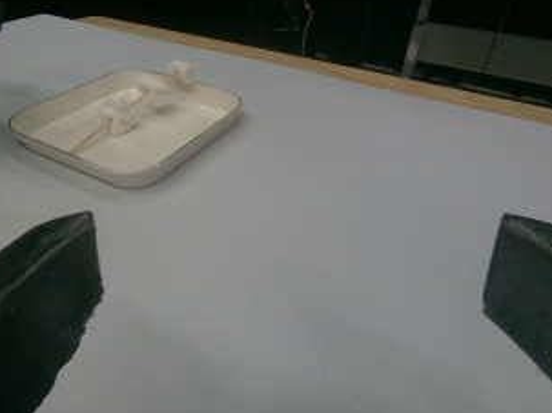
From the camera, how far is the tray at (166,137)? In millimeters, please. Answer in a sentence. The range from the camera to the tray at (166,137) is 322 millimeters.
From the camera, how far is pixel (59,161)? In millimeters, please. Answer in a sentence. The range from the camera to pixel (59,161) is 278 millimeters.
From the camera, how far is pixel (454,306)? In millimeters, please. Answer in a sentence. The range from the camera to pixel (454,306) is 208 millimeters.
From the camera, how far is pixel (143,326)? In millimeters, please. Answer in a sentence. The range from the camera to pixel (143,326) is 186 millimeters.
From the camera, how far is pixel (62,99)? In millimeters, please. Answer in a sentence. The range from the camera to pixel (62,99) is 338 millimeters.
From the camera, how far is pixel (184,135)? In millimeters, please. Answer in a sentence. The range from the camera to pixel (184,135) is 327 millimeters.
